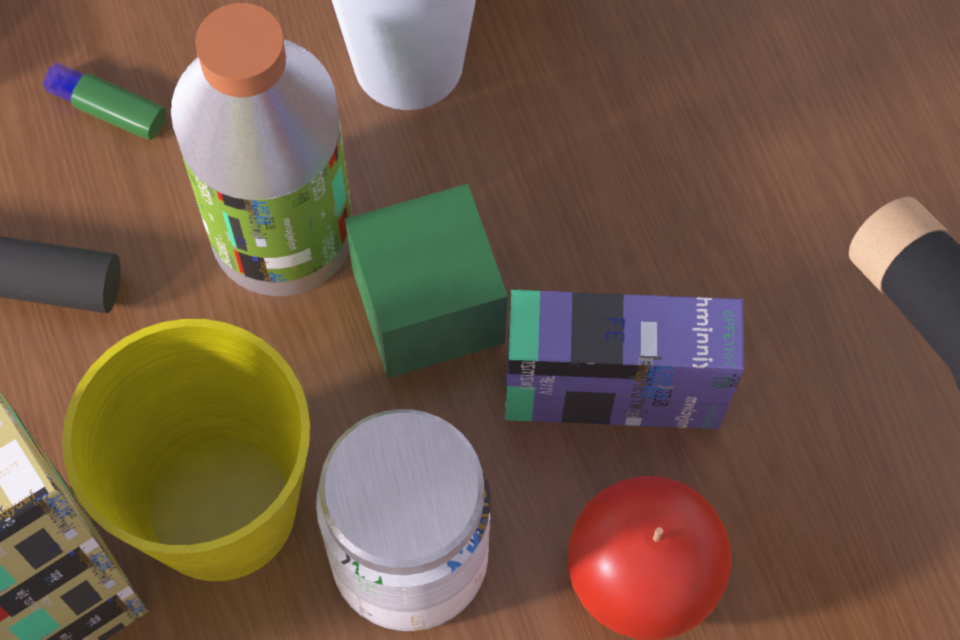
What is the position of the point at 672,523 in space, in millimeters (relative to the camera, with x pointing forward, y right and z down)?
(659, 70, 74)

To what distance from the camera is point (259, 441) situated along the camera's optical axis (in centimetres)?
71.6

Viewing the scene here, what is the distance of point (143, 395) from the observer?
0.67m

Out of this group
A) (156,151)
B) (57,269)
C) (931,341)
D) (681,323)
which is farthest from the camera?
(156,151)

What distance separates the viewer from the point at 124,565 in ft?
2.33

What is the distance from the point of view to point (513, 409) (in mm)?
719

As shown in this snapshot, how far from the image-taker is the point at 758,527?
2.351 ft

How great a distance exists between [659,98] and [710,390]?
0.522 feet

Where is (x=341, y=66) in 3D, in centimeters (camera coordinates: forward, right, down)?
(79.3, -6.1, -11.2)

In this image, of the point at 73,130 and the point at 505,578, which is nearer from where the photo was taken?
the point at 505,578

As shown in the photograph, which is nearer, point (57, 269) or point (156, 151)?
point (57, 269)

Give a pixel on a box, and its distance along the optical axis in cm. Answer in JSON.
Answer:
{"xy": [623, 358], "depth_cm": 66.6}

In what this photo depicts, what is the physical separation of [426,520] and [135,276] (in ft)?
0.68

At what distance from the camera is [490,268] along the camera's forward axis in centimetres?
70.2

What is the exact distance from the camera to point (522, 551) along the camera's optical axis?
712 millimetres

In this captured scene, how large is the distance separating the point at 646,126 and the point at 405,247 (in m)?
0.14

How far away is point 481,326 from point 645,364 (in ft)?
0.27

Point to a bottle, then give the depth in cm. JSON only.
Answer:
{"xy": [264, 153], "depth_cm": 64.4}

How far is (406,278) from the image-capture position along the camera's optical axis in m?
0.70
